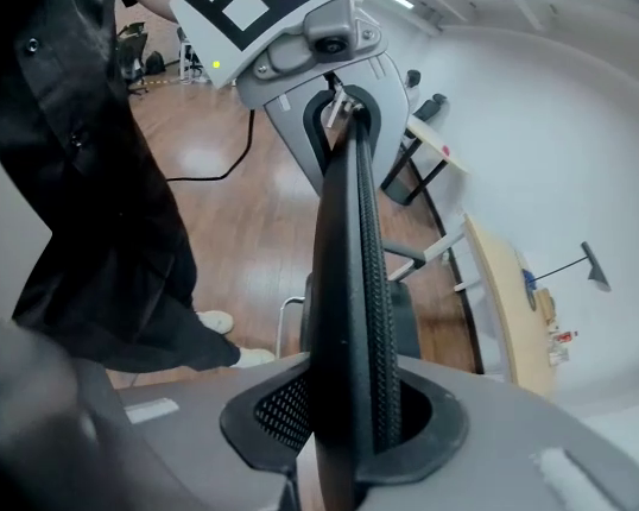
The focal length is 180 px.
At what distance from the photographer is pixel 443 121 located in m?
1.90

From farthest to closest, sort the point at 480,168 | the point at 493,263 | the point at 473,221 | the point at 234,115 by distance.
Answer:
the point at 234,115
the point at 480,168
the point at 473,221
the point at 493,263

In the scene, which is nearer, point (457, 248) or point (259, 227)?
point (259, 227)

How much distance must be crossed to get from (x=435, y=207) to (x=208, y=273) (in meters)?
2.52

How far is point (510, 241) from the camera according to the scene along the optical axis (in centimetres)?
106.2

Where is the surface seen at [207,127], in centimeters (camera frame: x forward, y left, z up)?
(152.7, 119.8, 131.3)

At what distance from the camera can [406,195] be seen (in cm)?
201.5

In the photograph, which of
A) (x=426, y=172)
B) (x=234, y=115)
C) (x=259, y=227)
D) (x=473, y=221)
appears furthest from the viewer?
(x=426, y=172)

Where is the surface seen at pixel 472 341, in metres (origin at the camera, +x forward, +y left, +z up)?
(1.256, -1.474, -0.850)

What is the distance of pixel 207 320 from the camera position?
794 mm

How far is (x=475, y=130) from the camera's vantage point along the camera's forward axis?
1398 mm

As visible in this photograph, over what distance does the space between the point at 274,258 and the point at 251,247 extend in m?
0.16

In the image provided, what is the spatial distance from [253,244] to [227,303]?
391 mm

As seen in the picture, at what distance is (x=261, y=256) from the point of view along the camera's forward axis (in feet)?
3.58

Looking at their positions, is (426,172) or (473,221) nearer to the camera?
(473,221)

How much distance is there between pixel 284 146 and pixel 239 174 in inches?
24.95

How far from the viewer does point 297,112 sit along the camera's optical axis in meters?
0.11

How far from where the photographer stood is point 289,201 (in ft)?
4.47

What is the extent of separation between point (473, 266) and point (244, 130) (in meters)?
2.78

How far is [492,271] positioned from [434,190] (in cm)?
198.9

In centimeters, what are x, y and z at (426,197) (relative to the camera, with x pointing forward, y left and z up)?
(218.3, -148.9, 83.7)

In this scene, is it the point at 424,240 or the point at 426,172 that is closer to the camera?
the point at 424,240

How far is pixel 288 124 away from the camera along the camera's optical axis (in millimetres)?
117
